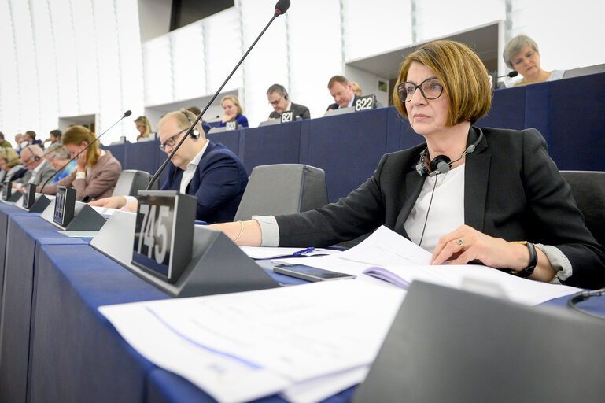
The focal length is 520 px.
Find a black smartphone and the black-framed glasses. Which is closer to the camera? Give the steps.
Black smartphone: pixel (310, 272), depth: about 77.7 cm
Black-framed glasses: pixel (424, 88), depth: about 119.3 cm
Depths: 77.7 < 119.3
Answer: black smartphone
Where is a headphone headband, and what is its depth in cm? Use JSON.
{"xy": [442, 160], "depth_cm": 119.8}
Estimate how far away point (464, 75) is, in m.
1.165
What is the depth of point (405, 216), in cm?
119.3
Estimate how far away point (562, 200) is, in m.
1.012
